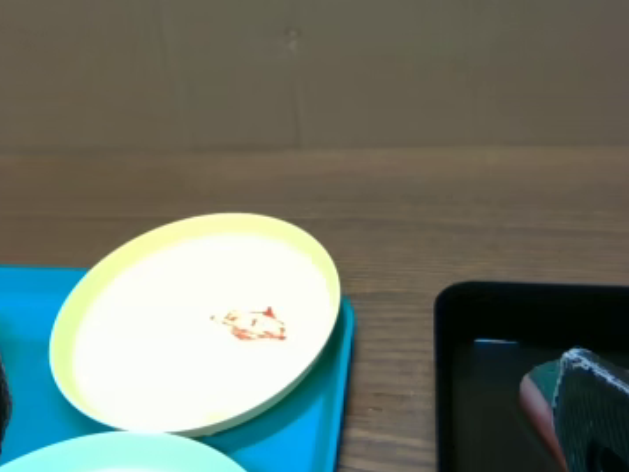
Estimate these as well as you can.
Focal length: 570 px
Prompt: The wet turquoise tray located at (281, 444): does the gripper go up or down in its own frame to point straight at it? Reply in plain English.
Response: To aim directly at the wet turquoise tray located at (281, 444), the end effector must shift, in its own frame, down.

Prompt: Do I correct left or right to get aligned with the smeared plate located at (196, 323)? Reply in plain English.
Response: Relative to my fingers, the smeared plate located at (196, 323) is on my left.

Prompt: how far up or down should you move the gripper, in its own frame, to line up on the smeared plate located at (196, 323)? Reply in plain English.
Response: The TCP, moving up or down in the end effector's frame to center on the smeared plate located at (196, 323), needs to go 17.9 cm down.

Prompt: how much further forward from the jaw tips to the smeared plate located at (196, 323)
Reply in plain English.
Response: The smeared plate located at (196, 323) lies ahead of the gripper tips, along the gripper axis, by 23.1 cm.

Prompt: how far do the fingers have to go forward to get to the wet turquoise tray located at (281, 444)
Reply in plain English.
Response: Along the tool axis, the wet turquoise tray located at (281, 444) sits beyond the tool tip by 14.0 cm.

